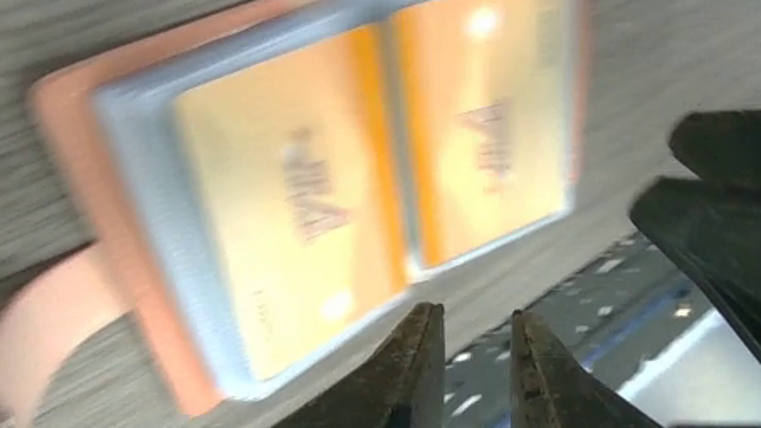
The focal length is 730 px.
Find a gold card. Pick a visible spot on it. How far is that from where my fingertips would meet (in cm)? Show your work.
Where the fingertips would meet: pixel (473, 318), depth ≈ 14.9 cm
Gold card: pixel (284, 135), depth ≈ 17.0 cm
Forward = object depth − fingertip depth = 17.0 − 14.9 = 2.1 cm
Right of the fingertips ≈ -4.4 cm
Down from the fingertips ≈ -4.0 cm
Total distance = √(forward² + right² + down²) = √(2.1² + (-4.4)² + (-4.0)²) = 6.3 cm
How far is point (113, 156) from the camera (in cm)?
15.4
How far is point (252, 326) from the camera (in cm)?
18.8
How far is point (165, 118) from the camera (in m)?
0.15
